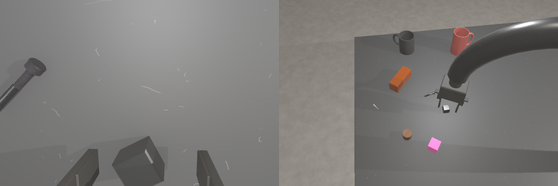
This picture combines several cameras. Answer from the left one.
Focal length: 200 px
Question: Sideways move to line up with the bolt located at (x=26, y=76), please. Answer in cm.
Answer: 7.5 centimetres left

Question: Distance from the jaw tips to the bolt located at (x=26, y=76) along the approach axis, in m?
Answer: approximately 0.008 metres

